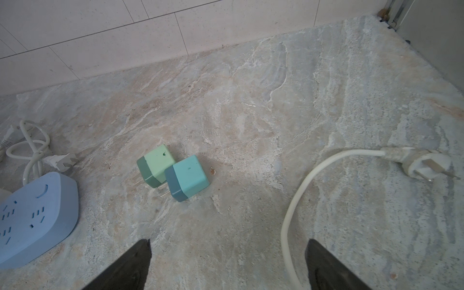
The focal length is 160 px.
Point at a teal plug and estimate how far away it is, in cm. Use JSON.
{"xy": [186, 176], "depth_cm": 20.0}
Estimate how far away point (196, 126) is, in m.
0.276
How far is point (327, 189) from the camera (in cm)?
18.9
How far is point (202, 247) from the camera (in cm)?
18.4
